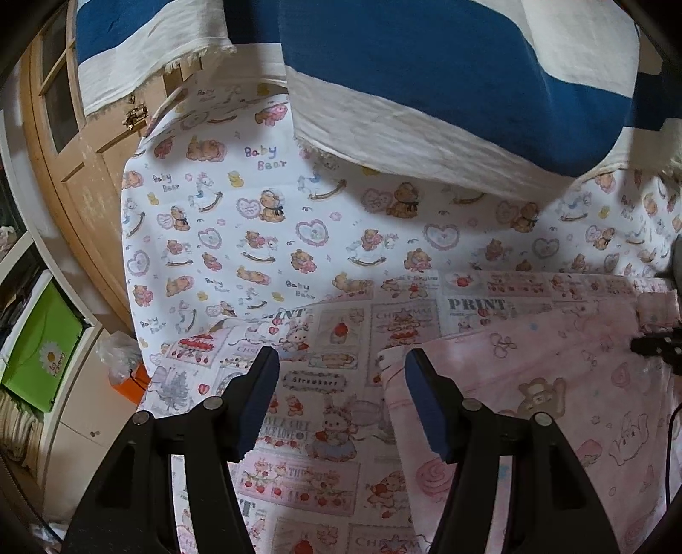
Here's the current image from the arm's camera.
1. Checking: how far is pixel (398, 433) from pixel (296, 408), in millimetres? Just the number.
68
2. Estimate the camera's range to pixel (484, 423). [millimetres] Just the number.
64
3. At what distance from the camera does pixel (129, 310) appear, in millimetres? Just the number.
818
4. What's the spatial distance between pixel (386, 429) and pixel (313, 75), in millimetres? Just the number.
207
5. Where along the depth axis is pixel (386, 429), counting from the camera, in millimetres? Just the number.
138
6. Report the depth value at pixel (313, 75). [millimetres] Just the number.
109
